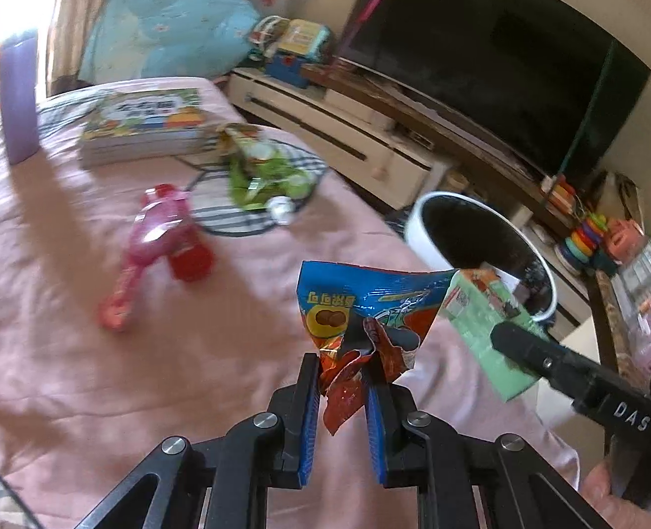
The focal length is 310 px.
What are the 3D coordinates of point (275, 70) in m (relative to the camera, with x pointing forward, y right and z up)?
(1.296, -0.260, 0.970)

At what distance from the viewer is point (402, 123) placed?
1027mm

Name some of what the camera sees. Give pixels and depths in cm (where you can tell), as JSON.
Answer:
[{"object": "crumpled snack wrapper", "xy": [366, 311], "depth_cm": 10.3}, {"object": "pink bed", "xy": [64, 366]}]

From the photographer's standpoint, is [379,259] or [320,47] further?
[320,47]

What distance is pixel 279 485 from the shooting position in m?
0.062

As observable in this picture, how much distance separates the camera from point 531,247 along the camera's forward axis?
350 mm

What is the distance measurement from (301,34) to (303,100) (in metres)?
0.397

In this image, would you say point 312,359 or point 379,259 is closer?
point 312,359

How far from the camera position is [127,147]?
280mm

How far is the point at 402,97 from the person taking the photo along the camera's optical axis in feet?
3.523

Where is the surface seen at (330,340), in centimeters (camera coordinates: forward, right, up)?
(10.3, 0.2, -2.6)

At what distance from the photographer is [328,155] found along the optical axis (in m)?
1.256

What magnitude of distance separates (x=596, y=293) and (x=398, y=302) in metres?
0.837

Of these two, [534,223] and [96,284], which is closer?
[96,284]

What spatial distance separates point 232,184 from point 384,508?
297 mm

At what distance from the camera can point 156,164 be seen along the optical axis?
0.294 metres

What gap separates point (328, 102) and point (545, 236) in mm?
1027

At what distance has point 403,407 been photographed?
3.18 inches
